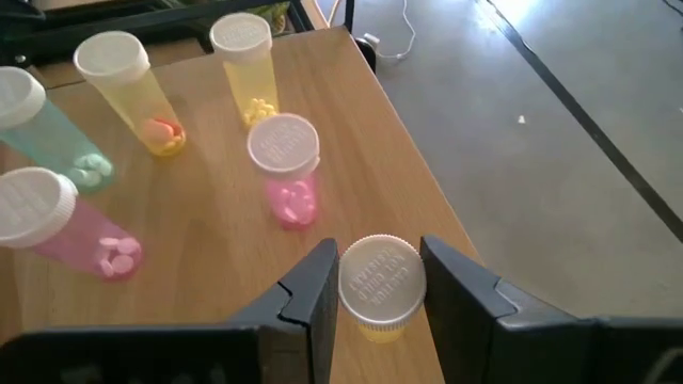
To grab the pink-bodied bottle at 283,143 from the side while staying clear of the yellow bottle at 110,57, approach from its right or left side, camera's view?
right
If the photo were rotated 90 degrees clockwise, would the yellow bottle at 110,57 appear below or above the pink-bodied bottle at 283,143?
above
